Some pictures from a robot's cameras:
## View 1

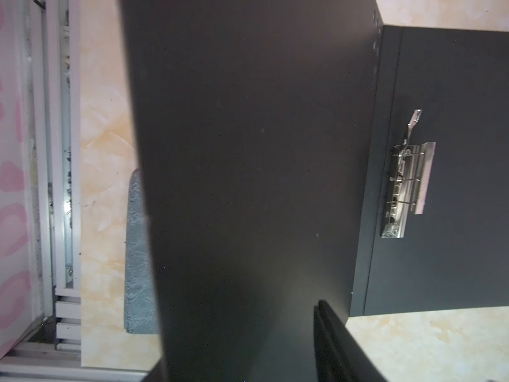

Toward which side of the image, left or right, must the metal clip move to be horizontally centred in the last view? left
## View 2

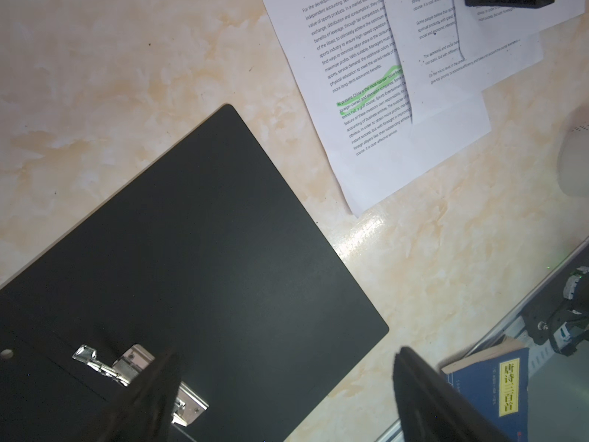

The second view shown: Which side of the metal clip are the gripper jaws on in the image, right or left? right
